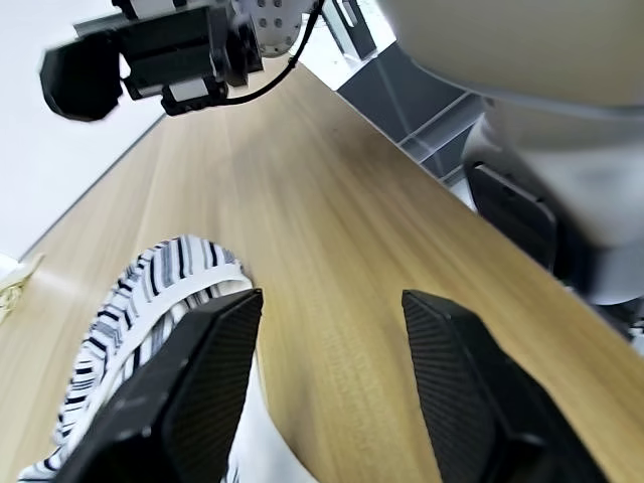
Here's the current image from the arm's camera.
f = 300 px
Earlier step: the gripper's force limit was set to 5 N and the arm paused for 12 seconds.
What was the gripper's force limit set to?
5 N
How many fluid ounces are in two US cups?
Two US cups hold 16 US fluid ounces.
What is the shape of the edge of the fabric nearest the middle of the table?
It bulges out in a rounded curve at the top.
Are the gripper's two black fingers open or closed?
Open, with a gap between them
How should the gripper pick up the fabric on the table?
Pinch a raised fold gently between the fingers and lift slowly so the fabric doesn't snag.
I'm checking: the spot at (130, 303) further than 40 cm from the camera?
No
